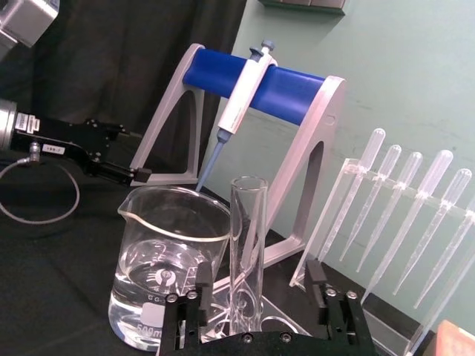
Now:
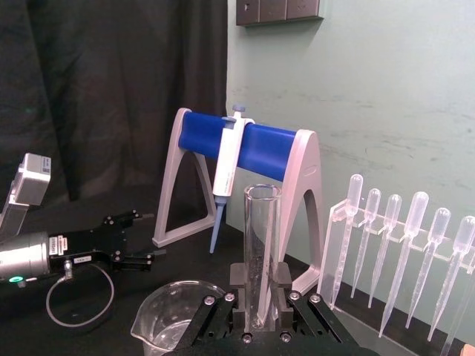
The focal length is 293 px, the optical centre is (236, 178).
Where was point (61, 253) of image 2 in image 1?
[30, 131]
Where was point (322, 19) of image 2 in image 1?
[343, 15]
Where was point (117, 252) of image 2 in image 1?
[98, 153]
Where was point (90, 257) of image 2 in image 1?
[63, 150]
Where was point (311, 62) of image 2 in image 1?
[321, 54]
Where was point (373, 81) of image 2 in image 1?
[377, 85]
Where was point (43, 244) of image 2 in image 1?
[11, 113]
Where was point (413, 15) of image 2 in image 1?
[428, 31]
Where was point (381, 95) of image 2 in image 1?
[381, 99]
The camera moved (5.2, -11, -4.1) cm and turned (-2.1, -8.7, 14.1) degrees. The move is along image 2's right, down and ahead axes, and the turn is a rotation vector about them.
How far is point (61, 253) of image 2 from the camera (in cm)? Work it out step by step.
Match in image 1: (30, 131)
Lens distortion: small
Without the rotation = (30, 131) rotated by (2.1, 8.7, -14.1) degrees = (84, 167)
Parallax in y = 167 - 253 = -86 px
Pixels from centre = 167 - 178 = -11 px
Depth = (focal length * move down - pixels from centre * move ahead) / parallax = (293 * (-11) - (-11) * (-4.1)) / (-86) = (-3223 - 45.1) / (-86) = -3268.1 / (-86) = 38.0 cm
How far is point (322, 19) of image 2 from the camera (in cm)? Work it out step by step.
Match in image 1: (343, 15)
Lens distortion: small
Without the rotation = (343, 15) rotated by (2.1, 8.7, -14.1) degrees = (350, -39)
Parallax in y = -39 - 19 = -58 px
Pixels from centre = -39 - 178 = -217 px
Depth = (focal length * move down - pixels from centre * move ahead) / parallax = (293 * (-11) - (-217) * (-4.1)) / (-58) = (-3223 - 889.7) / (-58) = -4112.7 / (-58) = 70.9 cm
